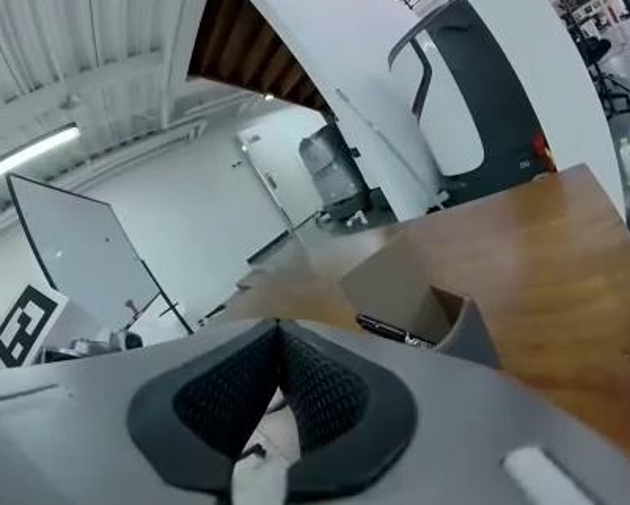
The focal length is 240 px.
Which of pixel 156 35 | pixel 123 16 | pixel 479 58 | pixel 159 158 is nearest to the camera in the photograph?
pixel 479 58

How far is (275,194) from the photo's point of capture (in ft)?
12.686

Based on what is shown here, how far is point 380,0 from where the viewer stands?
6.221 ft

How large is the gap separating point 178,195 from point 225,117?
1648 millimetres

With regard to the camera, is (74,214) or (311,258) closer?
(311,258)

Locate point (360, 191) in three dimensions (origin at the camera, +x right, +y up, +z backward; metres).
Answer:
(0.490, 0.629, -2.447)

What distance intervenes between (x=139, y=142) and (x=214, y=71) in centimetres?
143.6

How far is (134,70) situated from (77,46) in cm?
57.3

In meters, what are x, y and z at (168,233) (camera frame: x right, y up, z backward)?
(-2.040, 0.195, -2.973)

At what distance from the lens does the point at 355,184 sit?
8.004ft

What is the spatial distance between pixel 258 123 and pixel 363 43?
2.864 metres

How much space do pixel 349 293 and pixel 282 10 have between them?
5.377 feet

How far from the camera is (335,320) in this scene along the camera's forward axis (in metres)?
0.473

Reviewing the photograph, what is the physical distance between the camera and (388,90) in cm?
141.3

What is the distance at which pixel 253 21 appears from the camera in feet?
5.106

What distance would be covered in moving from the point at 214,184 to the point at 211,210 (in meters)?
0.411

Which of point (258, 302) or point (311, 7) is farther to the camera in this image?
point (311, 7)

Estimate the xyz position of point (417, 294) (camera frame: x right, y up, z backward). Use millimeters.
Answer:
(100, -44, -235)

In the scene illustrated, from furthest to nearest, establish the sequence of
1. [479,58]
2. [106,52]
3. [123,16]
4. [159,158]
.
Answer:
[159,158] > [106,52] > [123,16] > [479,58]

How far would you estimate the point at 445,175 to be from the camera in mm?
1342

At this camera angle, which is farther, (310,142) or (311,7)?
(310,142)

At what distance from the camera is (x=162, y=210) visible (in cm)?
292.2

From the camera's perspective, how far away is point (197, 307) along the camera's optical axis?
3.149m
